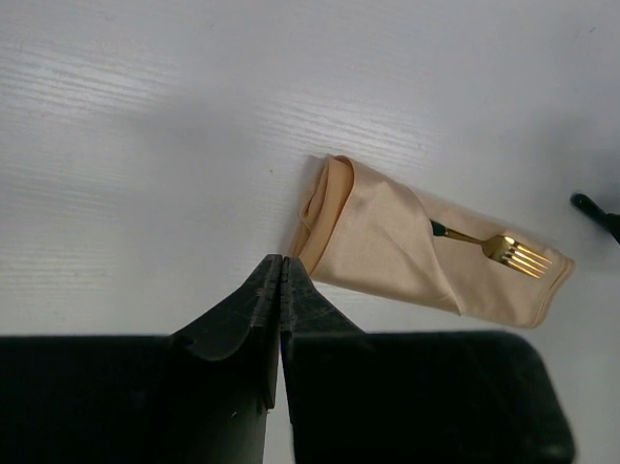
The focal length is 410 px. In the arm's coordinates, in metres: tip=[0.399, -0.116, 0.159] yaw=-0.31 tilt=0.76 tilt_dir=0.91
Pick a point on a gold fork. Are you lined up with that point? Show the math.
Gold fork: pixel (501, 249)
Where the gripper would land if it went straight down: (282, 262)
Offset right in the image ≈ 0.228 m
Offset up in the image ≈ -0.050 m, ignoring height (the point only appears above the landing spot because of the viewpoint)
Image right, in the arm's axes = (cos(yaw), sin(yaw)) = (cos(-0.31), sin(-0.31)) = (0.952, -0.305)
Image up, in the arm's axes = (-sin(yaw), cos(yaw)) = (0.305, 0.952)
Move = offset right × image right + offset up × image up = 0.228 × (0.952, -0.305) + (-0.050) × (0.305, 0.952) = (0.202, -0.117) m
Goal = tip + move = (0.399, -0.116) + (0.202, -0.117) = (0.601, -0.233) m
Length of the move = √(0.202² + (-0.117)²) = 0.233 m
Lined up (within 0.02 m)? 0.233 ≥ 0.02, so no
